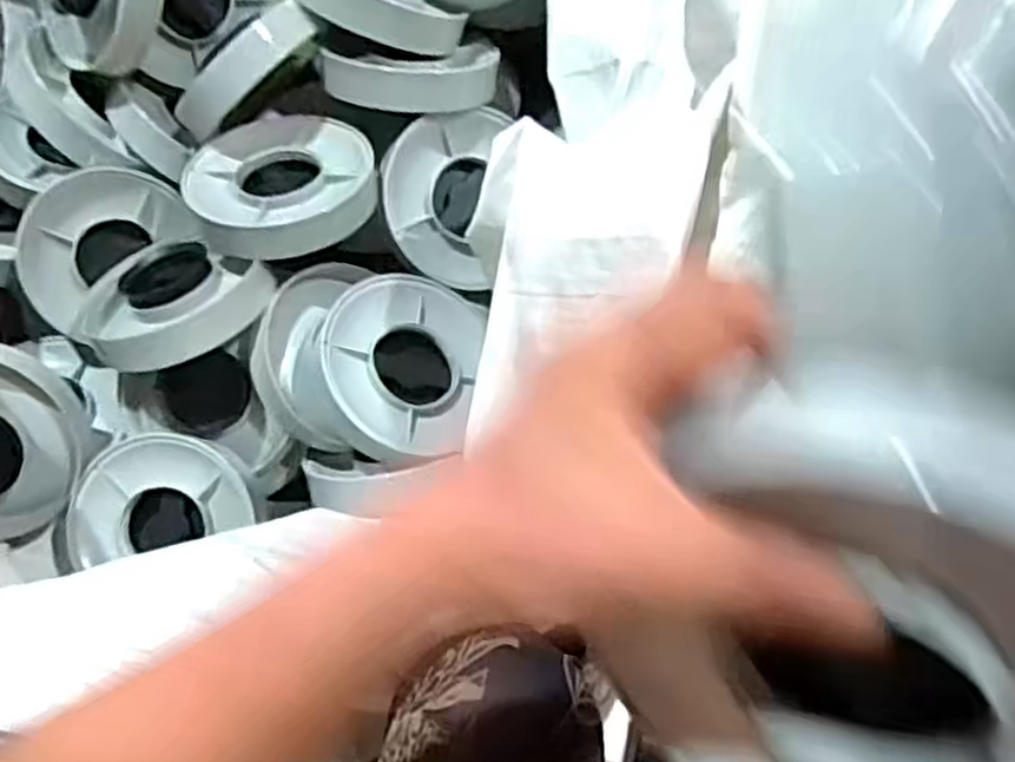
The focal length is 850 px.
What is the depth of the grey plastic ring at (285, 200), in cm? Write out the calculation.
Edges: (180, 187), (378, 187)
Physical span ~ 16.6 cm
Apparent span = 378 - 180 = 198 px
Distance from the camera = focal length * physical span / apparent span = 850 * 16.6 / 198 = 71.3 cm
